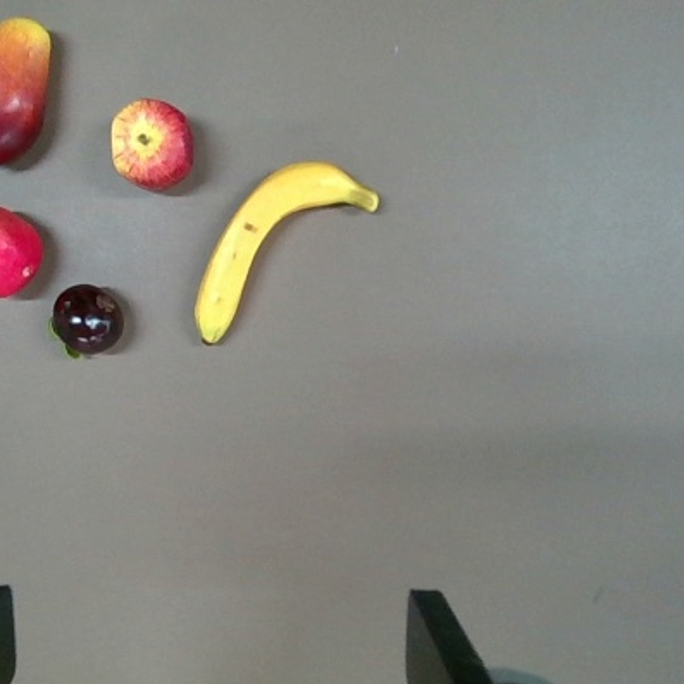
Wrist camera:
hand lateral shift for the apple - 7 centimeters left
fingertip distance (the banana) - 43 centimeters
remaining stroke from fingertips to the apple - 38 centimeters
